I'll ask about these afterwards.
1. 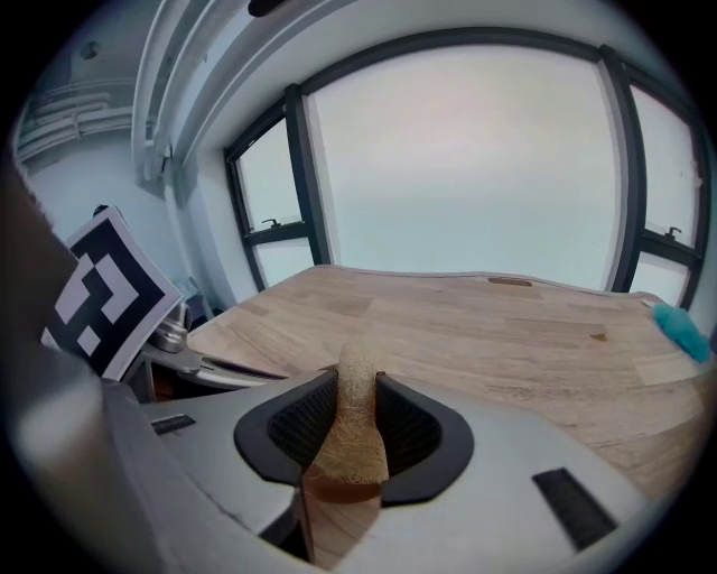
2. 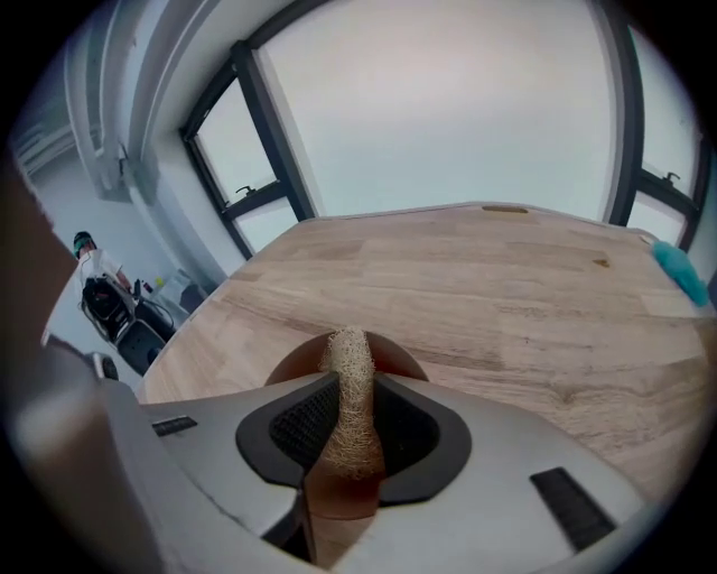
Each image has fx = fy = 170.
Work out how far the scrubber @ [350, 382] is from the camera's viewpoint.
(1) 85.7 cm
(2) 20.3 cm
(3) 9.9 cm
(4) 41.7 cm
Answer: 3
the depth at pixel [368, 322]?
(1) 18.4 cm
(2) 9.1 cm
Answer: 1
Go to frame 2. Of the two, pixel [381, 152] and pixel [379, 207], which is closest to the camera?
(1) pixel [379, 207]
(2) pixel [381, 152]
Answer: 2
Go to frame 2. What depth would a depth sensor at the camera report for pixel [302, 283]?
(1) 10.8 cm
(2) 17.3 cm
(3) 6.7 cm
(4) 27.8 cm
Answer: 4
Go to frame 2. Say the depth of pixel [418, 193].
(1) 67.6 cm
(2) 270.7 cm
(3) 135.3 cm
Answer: 1
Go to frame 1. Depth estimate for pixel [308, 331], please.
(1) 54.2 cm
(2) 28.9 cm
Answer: 2
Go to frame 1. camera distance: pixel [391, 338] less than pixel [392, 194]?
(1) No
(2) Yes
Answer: 2
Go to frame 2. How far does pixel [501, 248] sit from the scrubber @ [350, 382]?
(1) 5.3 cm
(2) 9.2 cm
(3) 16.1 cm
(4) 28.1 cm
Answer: 4
